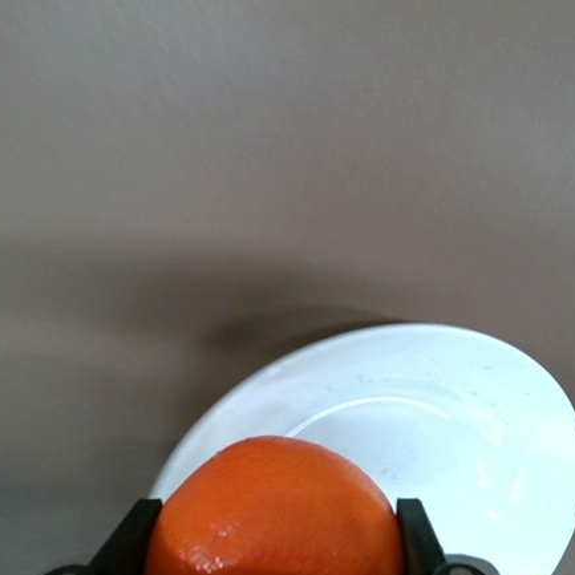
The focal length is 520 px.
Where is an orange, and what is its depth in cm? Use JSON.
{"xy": [275, 541], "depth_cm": 11.9}
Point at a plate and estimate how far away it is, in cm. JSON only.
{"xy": [456, 421], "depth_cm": 25.4}
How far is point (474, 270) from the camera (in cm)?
25.1
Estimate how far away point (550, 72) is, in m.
0.227
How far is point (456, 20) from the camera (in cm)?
21.0
